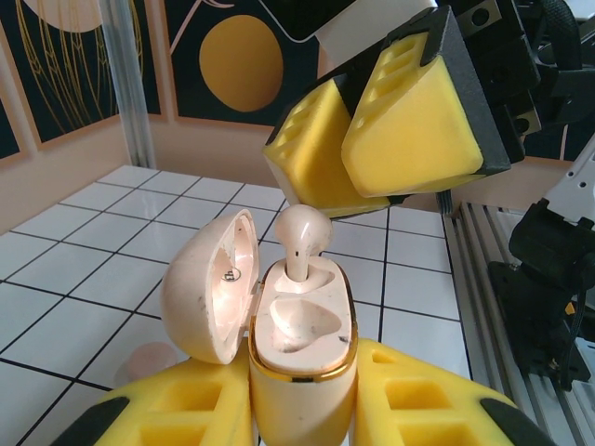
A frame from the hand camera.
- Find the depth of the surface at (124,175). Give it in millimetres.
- 792 millimetres
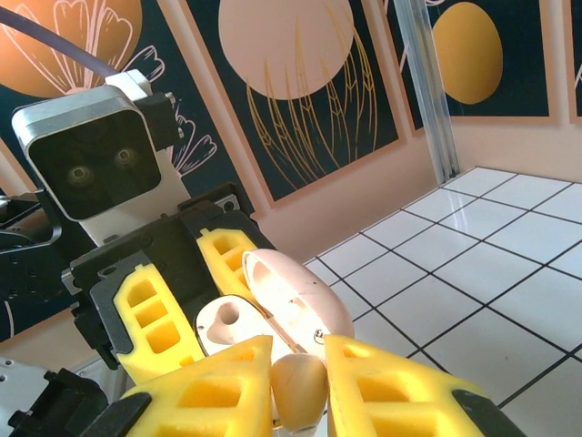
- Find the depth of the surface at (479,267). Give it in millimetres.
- 499 millimetres
